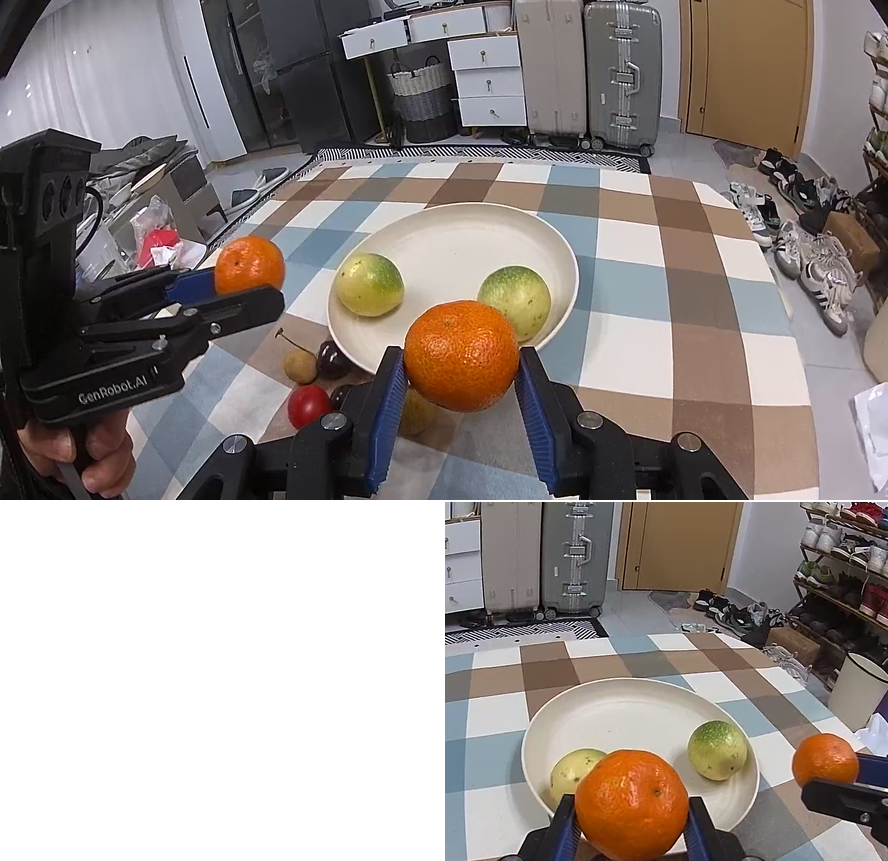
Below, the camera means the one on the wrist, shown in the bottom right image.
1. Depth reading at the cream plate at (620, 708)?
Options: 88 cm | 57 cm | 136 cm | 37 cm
37 cm
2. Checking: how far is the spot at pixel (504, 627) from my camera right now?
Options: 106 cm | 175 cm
175 cm
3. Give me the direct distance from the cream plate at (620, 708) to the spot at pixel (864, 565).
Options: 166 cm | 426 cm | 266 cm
166 cm
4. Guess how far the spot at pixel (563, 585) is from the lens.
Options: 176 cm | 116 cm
176 cm
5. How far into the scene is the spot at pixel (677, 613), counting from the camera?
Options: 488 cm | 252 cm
252 cm
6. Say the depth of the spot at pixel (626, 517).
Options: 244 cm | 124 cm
244 cm
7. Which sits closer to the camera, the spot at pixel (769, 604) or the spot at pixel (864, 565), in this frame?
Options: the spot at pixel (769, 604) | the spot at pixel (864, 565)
the spot at pixel (864, 565)
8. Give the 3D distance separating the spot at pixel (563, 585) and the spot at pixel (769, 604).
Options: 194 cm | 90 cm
194 cm
